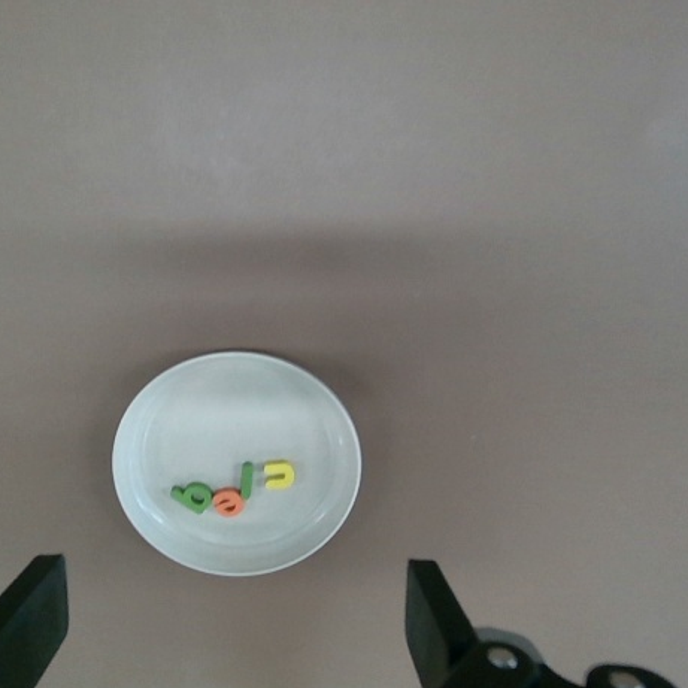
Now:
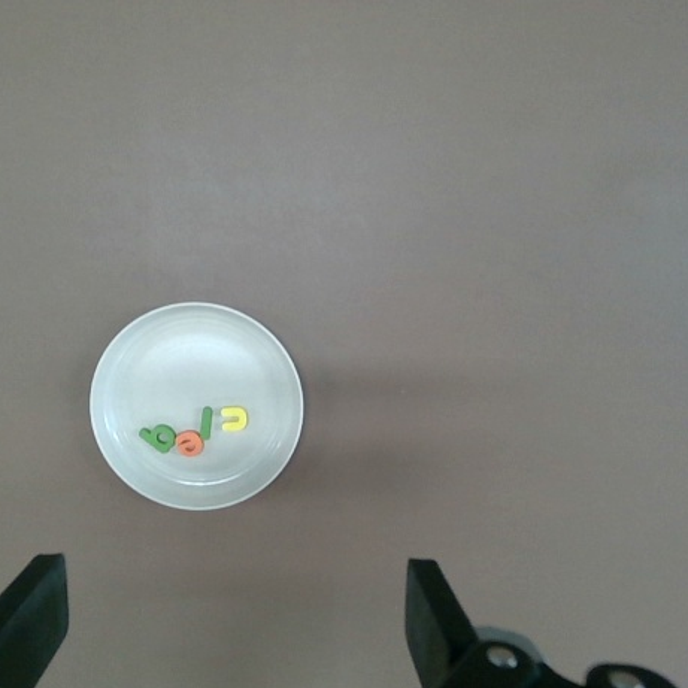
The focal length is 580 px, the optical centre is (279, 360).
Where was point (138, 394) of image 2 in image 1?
[167, 450]
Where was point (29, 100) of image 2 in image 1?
[10, 100]
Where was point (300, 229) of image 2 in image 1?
[357, 254]
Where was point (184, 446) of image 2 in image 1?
[222, 506]
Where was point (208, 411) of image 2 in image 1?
[248, 466]
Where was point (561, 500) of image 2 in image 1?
[647, 549]
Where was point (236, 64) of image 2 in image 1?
[275, 45]
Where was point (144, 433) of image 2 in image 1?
[175, 492]
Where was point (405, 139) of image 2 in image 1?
[489, 138]
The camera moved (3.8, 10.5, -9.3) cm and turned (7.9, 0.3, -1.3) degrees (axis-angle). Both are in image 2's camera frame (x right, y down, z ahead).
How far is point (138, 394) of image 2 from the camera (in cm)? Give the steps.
In image 1: (167, 450)
Lens distortion: small
Without the rotation = (167, 450) rotated by (-7.9, -0.3, 1.3) degrees = (157, 532)
Shift in y = 532 − 394 = 138 px
Pixels from centre = 532 − 360 = 172 px
Depth = (focal length × move down − pixels from centre × move ahead) / shift = (580 × 10.5 − 172 × (-9.3)) / 138 = (6090 − (-1599.6)) / 138 = 7689.6 / 138 = 55.7 cm
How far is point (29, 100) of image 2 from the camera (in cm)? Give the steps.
In image 1: (10, 100)
Lens distortion: small
Without the rotation = (10, 100) rotated by (-7.9, -0.3, 1.3) degrees = (25, 185)
Shift in y = 185 − 100 = 85 px
Pixels from centre = 185 − 360 = -175 px
Depth = (focal length × move down − pixels from centre × move ahead) / shift = (580 × 10.5 − (-175) × (-9.3)) / 85 = (6090 − 1627.5) / 85 = 4462.5 / 85 = 52.5 cm
